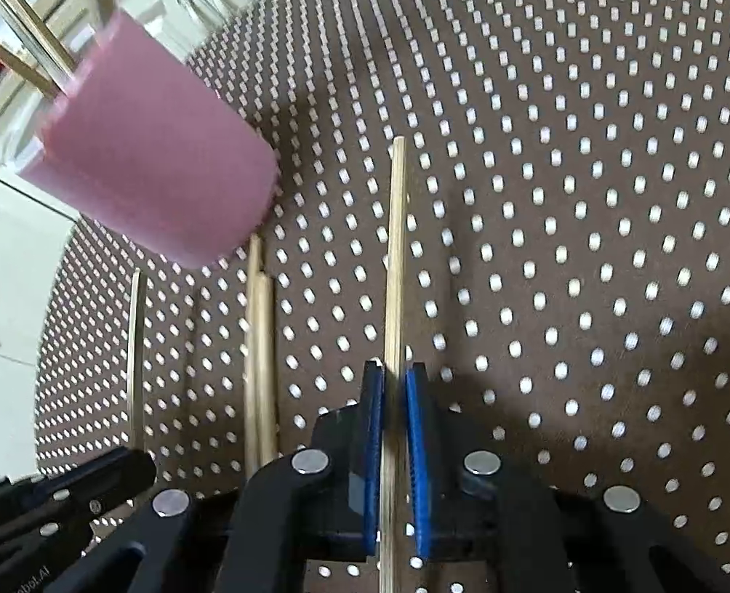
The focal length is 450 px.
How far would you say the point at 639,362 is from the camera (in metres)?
0.11

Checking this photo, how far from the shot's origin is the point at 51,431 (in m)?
0.25

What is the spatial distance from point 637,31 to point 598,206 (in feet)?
0.29

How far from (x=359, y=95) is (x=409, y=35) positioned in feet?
0.14

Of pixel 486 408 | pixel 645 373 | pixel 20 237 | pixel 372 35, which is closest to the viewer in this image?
pixel 645 373

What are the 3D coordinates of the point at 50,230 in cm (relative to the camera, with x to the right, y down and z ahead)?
(-85.0, -15.9, 97.8)

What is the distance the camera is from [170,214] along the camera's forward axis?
168mm

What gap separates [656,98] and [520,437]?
0.13 meters

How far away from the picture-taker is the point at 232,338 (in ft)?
0.61

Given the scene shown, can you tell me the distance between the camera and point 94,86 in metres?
0.12

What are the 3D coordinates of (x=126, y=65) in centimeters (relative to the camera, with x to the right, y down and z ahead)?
(-8.5, -7.9, 12.5)

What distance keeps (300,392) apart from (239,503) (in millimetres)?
97

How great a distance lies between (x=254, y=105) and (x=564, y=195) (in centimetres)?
17.8

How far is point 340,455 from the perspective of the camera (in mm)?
83

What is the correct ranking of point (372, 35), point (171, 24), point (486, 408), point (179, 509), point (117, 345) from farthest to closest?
point (171, 24)
point (117, 345)
point (372, 35)
point (486, 408)
point (179, 509)

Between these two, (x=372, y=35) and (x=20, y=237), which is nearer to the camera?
(x=372, y=35)

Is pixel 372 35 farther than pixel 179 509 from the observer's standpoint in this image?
Yes

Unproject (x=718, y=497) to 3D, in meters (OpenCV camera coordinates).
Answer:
(0.098, 0.060, 0.088)

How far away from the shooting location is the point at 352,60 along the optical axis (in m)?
0.21

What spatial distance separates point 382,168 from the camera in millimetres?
175

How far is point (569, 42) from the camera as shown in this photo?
151 millimetres

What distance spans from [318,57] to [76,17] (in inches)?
22.82

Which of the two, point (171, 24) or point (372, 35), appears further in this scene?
point (171, 24)
